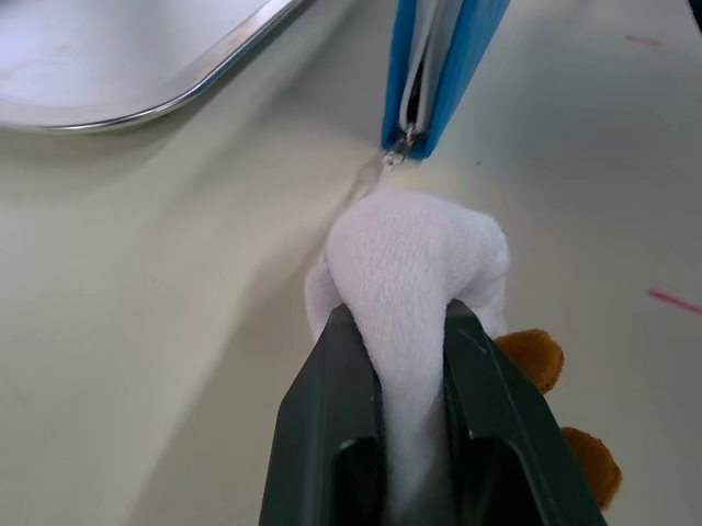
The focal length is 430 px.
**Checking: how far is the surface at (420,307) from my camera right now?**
Approximately 6.8 centimetres.

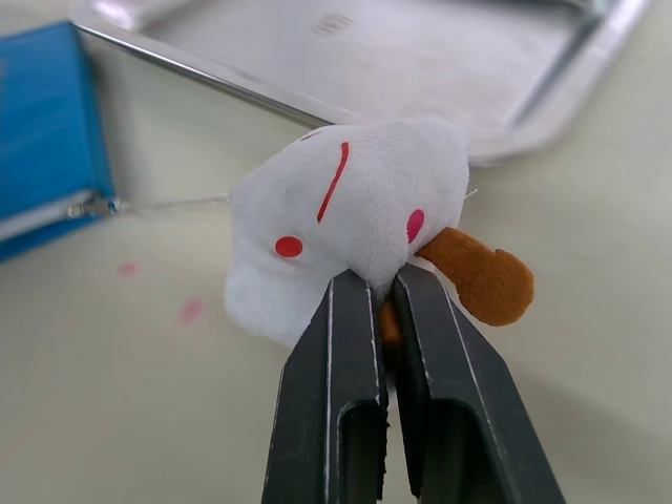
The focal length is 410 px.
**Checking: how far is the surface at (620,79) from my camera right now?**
Approximately 18.5 centimetres.

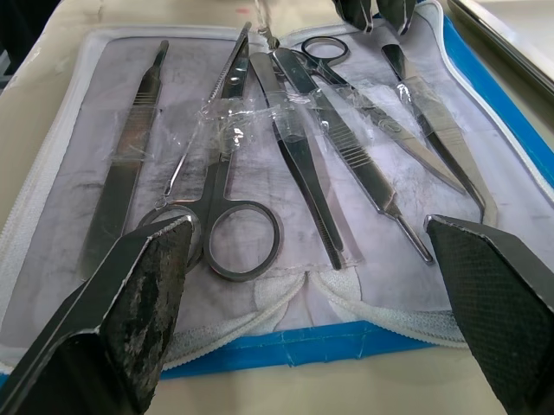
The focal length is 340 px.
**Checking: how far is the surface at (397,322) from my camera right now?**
Approximately 8.4 centimetres.

